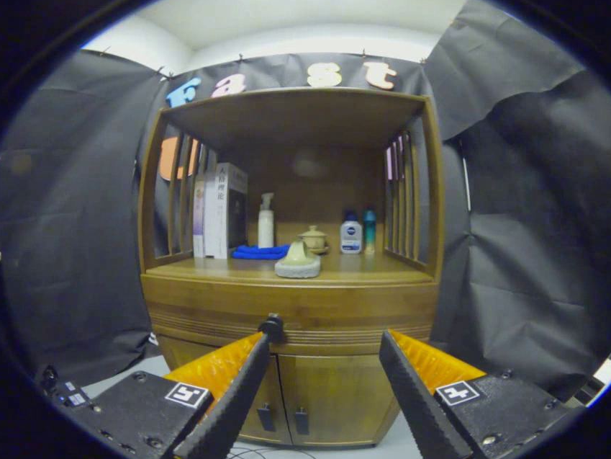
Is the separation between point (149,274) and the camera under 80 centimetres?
Yep

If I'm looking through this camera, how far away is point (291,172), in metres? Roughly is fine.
0.70

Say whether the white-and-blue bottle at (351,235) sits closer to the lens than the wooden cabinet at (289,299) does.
Nope

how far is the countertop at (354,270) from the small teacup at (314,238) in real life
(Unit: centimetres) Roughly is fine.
21

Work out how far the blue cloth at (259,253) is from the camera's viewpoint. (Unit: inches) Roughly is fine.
22

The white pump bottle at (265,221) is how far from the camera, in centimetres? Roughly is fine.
67

